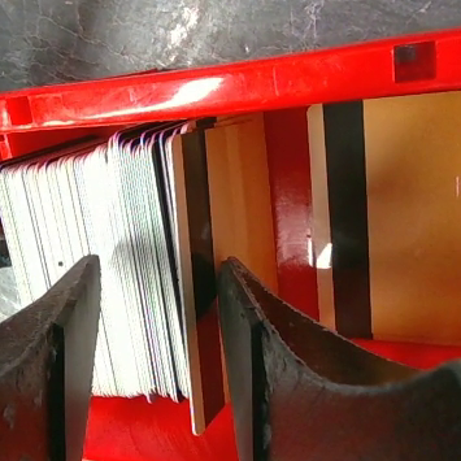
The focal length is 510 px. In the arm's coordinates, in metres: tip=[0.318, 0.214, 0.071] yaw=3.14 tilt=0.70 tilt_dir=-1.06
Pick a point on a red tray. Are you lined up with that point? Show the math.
Red tray: at (142, 444)
Going straight down, the gripper lands at: (159, 264)
Offset right in the picture ≈ -0.001 m
Offset up in the picture ≈ -0.056 m
Picture right, in the arm's axes = (cos(yaw), sin(yaw)) = (cos(3.14), sin(3.14)) = (-1.000, 0.002)
Picture up, in the arm's axes = (-sin(yaw), cos(yaw)) = (-0.002, -1.000)
Move = offset right × picture right + offset up × picture up = -0.001 × (-1.000, 0.002) + (-0.056) × (-0.002, -1.000) = (0.001, 0.056) m
Goal = tip + move = (0.318, 0.214) + (0.001, 0.056) = (0.319, 0.270) m
Distance to move = √(0.001² + 0.056²) = 0.056 m
Lined up (within 0.02 m)? 0.056 ≥ 0.02, so no
